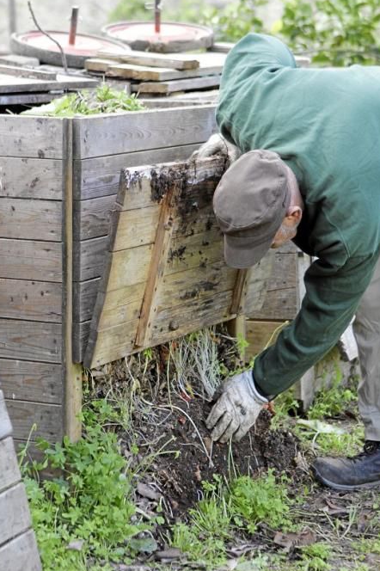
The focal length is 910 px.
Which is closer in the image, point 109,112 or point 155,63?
point 109,112

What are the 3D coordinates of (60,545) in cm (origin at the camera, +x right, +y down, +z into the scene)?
(-47, 95, 334)

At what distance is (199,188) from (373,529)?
65.9 inches

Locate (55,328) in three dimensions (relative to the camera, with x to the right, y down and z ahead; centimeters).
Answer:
(-53, 17, 357)

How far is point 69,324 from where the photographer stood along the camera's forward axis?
140 inches

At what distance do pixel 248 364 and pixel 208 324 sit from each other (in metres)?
0.78

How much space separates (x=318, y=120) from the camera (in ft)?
11.0

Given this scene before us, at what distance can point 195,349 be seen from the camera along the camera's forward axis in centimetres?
428

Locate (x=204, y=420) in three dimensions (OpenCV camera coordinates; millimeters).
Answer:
(65, 618, 4181)

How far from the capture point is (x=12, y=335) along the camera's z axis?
12.0 ft

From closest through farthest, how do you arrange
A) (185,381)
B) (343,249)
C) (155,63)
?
(343,249) < (185,381) < (155,63)

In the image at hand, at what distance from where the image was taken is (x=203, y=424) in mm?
4173

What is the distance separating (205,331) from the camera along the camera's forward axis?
4343mm

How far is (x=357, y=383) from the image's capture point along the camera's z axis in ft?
18.5

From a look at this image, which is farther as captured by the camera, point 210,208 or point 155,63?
point 155,63

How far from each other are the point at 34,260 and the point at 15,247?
0.32 ft

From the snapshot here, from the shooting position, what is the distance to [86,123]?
3.38m

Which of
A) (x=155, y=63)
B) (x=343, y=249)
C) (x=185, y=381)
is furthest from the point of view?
(x=155, y=63)

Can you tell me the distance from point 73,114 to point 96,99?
0.30 m

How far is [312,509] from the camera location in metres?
4.14

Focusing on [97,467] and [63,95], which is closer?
[97,467]

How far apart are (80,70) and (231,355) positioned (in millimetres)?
1964

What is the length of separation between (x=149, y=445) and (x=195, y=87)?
2.09m
